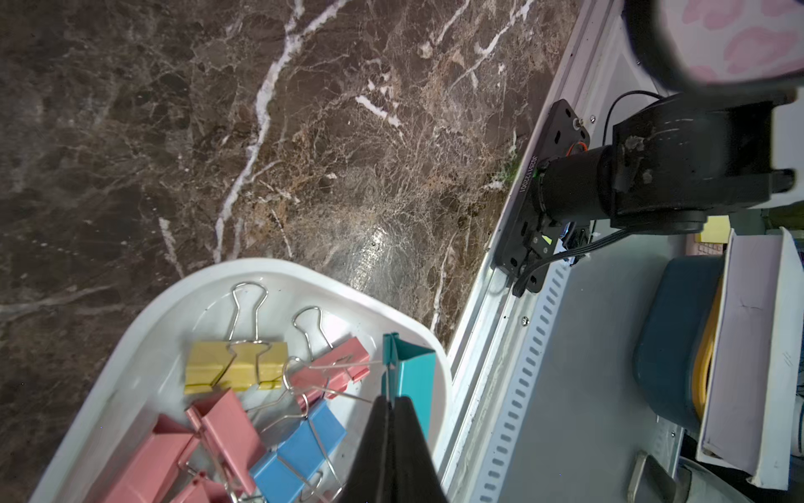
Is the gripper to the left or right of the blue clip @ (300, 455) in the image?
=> Right.
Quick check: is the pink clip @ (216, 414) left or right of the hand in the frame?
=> Left.
